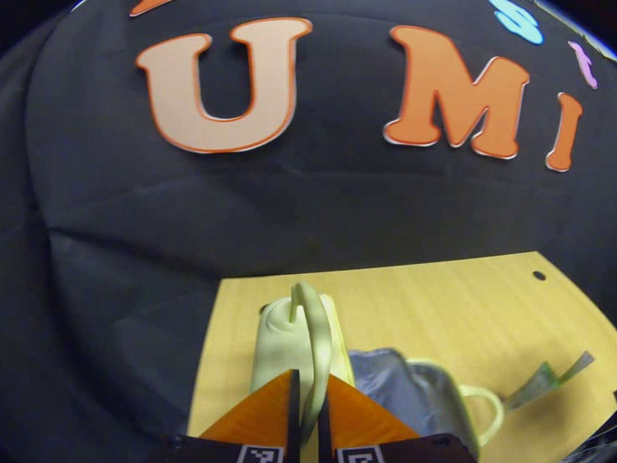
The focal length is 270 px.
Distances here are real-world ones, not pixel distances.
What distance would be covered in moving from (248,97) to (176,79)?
89 mm

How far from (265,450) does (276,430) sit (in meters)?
0.017

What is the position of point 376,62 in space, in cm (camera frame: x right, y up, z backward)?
(7.9, 23.1, -24.8)

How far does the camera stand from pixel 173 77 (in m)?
0.223

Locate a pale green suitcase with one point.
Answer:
[284,346]

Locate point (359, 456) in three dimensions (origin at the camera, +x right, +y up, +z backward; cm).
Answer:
(1.7, -7.9, -5.3)

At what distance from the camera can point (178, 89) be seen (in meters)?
0.235

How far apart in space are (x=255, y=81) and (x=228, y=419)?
322 mm

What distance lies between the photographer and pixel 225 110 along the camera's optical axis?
264 mm

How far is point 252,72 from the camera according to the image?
0.237 meters

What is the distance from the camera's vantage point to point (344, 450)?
57mm

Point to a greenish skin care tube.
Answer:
(544,378)

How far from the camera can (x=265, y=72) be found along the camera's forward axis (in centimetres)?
23.9

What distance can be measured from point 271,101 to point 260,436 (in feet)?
1.052

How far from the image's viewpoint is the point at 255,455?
5.4 centimetres

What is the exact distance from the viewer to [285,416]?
8.4 cm

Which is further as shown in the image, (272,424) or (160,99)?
(160,99)

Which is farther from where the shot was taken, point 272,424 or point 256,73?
point 256,73
